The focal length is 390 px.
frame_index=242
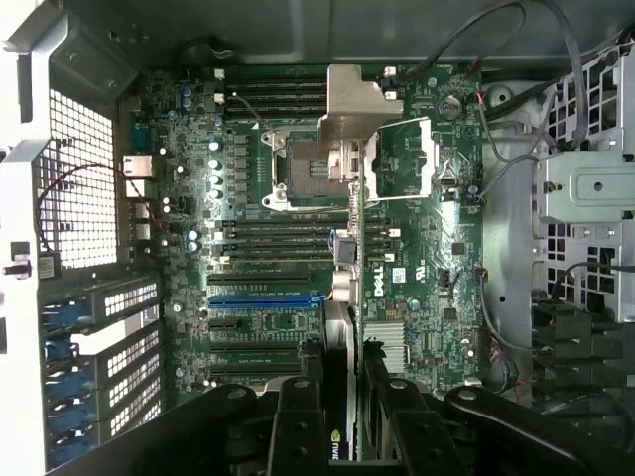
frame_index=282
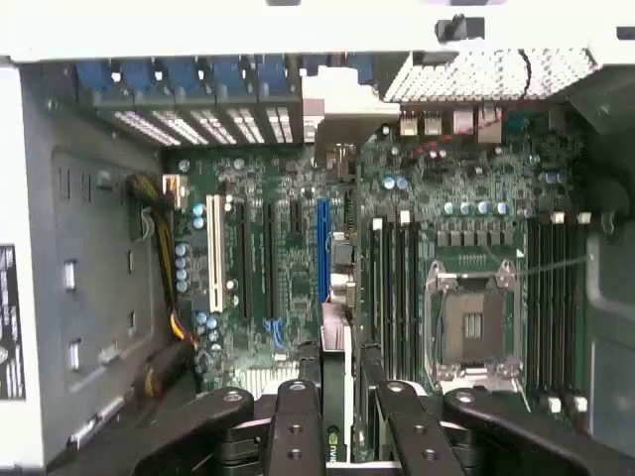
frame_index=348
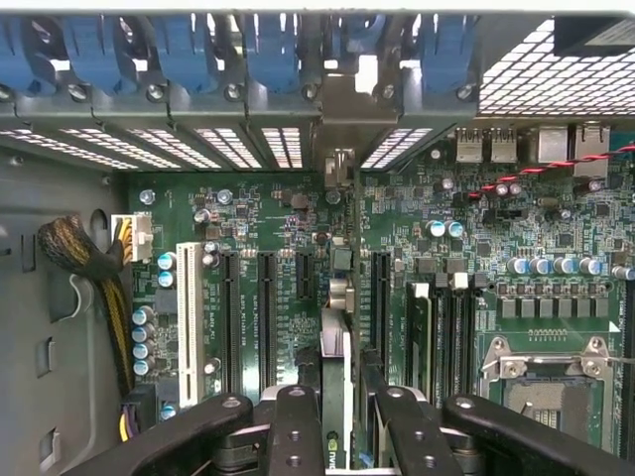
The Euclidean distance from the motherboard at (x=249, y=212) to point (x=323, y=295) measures 6.1cm.
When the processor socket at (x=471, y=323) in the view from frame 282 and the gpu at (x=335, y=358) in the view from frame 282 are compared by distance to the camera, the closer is the gpu.
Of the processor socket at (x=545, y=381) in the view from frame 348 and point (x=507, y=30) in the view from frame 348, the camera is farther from the processor socket at (x=545, y=381) in the view from frame 348.
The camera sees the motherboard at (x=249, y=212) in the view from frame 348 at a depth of 21.4cm.
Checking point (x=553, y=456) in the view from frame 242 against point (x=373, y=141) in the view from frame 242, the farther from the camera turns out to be point (x=373, y=141) in the view from frame 242.
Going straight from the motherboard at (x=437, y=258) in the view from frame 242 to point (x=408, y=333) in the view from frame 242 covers 7.2cm.
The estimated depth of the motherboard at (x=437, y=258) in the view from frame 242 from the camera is 34.6cm.
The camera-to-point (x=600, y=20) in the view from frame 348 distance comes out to 7.2cm.
